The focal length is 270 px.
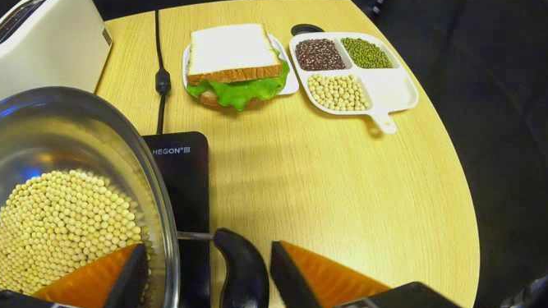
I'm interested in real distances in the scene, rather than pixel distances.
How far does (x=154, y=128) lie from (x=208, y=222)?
0.158m

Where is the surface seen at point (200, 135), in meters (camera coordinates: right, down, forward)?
(-0.063, -0.017, 0.221)

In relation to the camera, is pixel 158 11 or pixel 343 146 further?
pixel 158 11

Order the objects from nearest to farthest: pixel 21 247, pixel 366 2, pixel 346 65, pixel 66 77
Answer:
pixel 21 247
pixel 66 77
pixel 346 65
pixel 366 2

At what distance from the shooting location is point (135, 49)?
36.0cm

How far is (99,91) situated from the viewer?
31.2cm

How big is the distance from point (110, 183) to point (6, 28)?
0.290 meters

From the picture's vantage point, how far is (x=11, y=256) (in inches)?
5.01

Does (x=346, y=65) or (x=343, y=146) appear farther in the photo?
(x=346, y=65)

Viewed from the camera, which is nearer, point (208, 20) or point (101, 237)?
point (101, 237)

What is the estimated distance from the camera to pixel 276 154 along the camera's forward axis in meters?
0.268

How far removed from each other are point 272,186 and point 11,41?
31.2cm

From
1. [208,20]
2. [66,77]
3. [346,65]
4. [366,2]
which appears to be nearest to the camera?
[66,77]

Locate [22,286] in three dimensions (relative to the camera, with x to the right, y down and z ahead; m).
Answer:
(-0.190, 0.136, 0.116)

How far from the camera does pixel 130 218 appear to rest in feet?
0.539

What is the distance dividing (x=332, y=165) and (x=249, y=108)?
118 millimetres

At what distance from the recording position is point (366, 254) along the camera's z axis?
21.7 cm

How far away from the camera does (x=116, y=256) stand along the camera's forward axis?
4.44 inches

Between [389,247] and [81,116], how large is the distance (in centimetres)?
28.6

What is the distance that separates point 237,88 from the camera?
0.267 metres

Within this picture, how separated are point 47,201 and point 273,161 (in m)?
0.216

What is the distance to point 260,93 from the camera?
0.874 feet

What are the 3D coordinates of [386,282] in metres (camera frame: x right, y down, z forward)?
(0.113, 0.132, 0.203)
